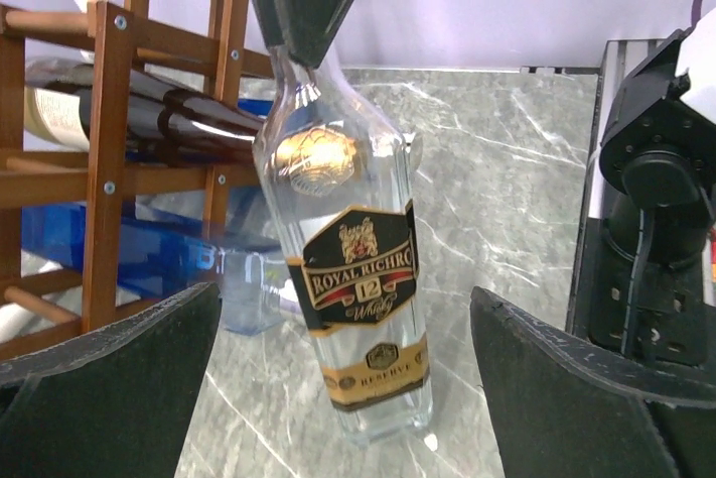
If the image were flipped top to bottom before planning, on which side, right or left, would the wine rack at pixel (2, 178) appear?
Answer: left
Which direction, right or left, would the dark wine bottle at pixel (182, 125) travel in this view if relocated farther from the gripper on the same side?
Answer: left
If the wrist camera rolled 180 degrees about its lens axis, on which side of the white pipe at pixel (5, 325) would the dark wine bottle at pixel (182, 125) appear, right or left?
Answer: left
